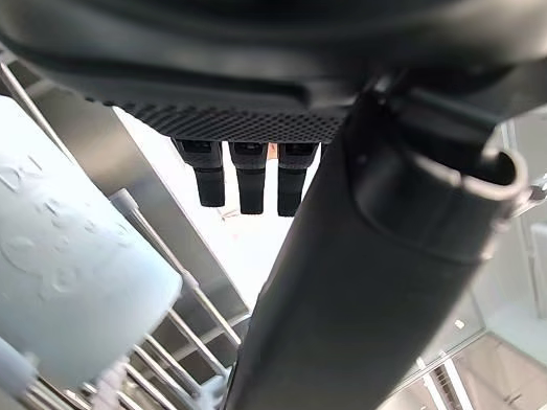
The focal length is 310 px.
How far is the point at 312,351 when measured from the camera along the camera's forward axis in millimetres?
65

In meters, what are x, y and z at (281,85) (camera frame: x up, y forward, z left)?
(0.018, 0.050, -0.001)

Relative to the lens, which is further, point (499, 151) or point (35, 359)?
point (35, 359)

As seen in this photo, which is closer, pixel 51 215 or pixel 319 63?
pixel 319 63

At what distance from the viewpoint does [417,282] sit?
0.053m

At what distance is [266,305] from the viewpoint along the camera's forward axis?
0.069m

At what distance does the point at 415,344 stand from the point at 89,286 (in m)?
0.137

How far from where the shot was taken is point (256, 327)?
7.2cm

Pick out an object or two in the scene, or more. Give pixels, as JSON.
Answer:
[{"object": "pale cylindrical plastic cup", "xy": [40, 249]}]

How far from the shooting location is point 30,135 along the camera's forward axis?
6.01 inches

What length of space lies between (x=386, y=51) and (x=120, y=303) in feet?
0.501

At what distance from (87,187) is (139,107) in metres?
0.123

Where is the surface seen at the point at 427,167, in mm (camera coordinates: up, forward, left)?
(5, 46, -23)

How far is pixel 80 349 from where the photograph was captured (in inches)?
5.13

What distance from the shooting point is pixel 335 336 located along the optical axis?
6.2 cm

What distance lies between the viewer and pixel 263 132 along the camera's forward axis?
8.0 cm

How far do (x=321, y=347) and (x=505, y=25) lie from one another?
0.060 meters

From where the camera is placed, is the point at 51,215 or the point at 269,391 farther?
the point at 51,215
